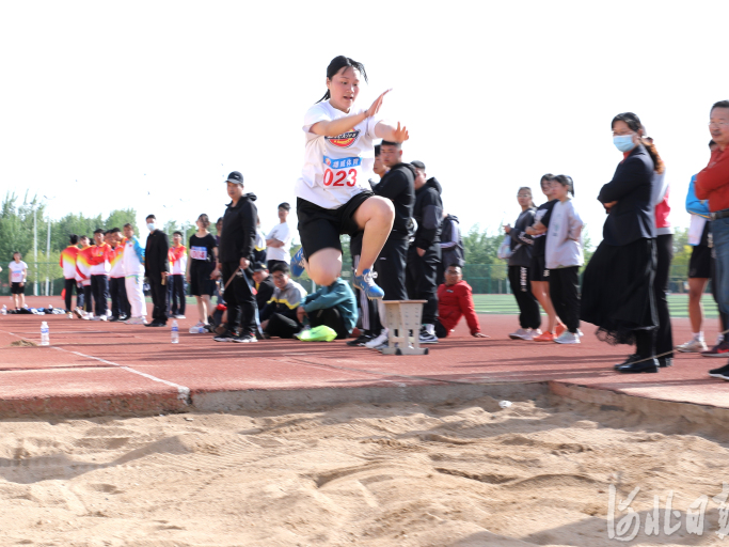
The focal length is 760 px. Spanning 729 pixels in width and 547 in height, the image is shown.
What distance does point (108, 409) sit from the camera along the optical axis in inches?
158

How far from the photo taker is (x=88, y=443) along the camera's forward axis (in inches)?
137

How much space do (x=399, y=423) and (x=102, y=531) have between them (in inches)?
72.2

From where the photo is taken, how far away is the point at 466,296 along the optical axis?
1003 cm

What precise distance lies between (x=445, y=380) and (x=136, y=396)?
1840 millimetres

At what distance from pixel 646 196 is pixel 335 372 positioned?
2.55m

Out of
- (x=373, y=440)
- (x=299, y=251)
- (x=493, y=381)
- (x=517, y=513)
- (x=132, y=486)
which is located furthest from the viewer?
(x=299, y=251)

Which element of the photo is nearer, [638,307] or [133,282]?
[638,307]

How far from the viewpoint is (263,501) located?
260 cm

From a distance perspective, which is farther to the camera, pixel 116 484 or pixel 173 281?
pixel 173 281

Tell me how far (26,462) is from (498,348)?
527 centimetres

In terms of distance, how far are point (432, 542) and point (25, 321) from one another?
1622 centimetres

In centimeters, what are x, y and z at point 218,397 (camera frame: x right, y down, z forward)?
(-81, 69, 419)

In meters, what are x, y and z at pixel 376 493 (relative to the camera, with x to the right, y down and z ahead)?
(0.04, 0.78, 2.69)

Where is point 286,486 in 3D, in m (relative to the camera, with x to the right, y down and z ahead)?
(-0.28, 0.77, 2.75)

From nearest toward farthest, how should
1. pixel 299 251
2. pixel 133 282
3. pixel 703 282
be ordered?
pixel 299 251 < pixel 703 282 < pixel 133 282

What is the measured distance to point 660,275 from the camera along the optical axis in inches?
225

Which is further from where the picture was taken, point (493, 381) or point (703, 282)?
point (703, 282)

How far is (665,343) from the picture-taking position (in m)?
5.77

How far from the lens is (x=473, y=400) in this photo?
4.50 metres

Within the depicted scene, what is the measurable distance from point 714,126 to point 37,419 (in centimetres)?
442

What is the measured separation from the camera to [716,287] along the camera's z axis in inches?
236

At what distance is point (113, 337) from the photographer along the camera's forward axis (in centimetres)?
1008
